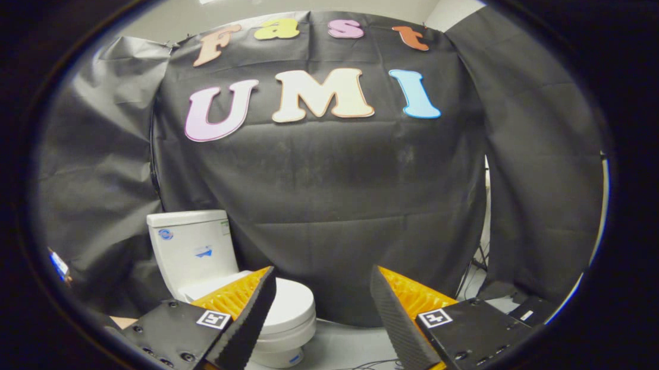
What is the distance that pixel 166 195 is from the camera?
1.933 ft

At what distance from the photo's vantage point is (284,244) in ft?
1.80

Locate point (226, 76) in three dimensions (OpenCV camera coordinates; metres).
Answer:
(-0.361, -0.451, 0.517)

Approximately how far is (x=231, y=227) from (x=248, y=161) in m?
0.35

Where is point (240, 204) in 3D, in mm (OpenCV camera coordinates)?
(-276, 67, 558)

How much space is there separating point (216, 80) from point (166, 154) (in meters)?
0.39

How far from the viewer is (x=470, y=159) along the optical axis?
426 mm

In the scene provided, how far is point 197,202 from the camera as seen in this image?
0.63 metres

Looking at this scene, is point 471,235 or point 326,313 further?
point 326,313

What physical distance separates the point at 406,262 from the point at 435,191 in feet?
0.80

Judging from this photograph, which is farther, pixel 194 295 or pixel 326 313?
pixel 326 313

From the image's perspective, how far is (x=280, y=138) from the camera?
499mm

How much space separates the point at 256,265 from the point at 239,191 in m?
0.34

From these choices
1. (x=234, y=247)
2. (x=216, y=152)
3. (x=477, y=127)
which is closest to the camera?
(x=477, y=127)

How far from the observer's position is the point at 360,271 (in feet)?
1.69

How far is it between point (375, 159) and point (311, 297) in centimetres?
45.1

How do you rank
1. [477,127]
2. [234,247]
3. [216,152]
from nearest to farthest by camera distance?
[477,127], [216,152], [234,247]

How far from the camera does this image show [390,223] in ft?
1.59

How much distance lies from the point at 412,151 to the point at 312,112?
0.913ft

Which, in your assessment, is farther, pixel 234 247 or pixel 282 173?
pixel 234 247

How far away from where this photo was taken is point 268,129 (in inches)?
19.67

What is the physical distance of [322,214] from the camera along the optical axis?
511mm

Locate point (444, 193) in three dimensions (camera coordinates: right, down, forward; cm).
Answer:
(30.7, 2.1, 45.6)
